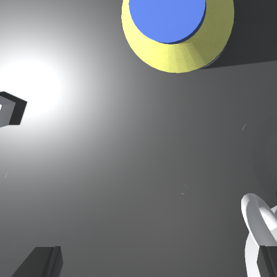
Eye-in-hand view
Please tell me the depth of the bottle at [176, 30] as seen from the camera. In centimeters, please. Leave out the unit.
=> 14.6
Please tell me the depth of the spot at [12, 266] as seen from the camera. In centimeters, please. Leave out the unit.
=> 33.1
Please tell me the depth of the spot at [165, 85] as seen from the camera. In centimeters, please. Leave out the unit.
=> 27.5
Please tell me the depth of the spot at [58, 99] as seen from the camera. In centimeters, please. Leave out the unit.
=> 29.4
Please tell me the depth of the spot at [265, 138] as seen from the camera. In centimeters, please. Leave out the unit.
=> 26.7
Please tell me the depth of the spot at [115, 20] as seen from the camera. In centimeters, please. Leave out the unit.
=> 27.4
